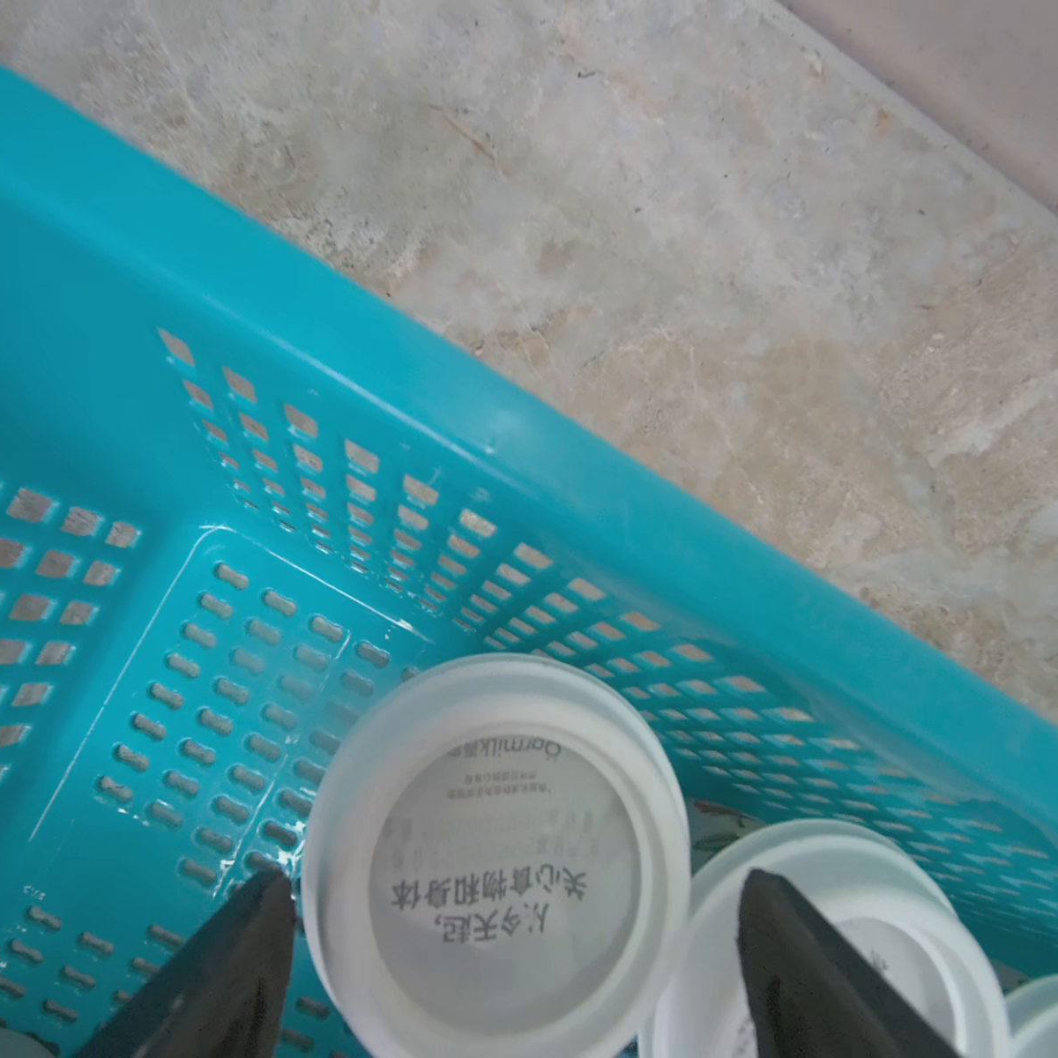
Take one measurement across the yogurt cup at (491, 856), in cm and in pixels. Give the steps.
True size ≈ 6.6 cm
Edge pixels: (303, 856), (687, 856)
Apparent size = 687 − 303 = 384 px
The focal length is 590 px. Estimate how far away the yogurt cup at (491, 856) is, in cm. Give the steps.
Depth = focal length × true size ÷ apparent size = 590 × 6.6 ÷ 384 = 10.1 cm
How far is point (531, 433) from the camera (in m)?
0.081
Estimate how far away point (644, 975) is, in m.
0.103
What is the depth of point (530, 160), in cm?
20.6
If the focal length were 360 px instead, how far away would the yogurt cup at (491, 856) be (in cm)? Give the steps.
Depth = focal length × true size ÷ apparent size = 360 × 6.6 ÷ 384 = 6.2 cm
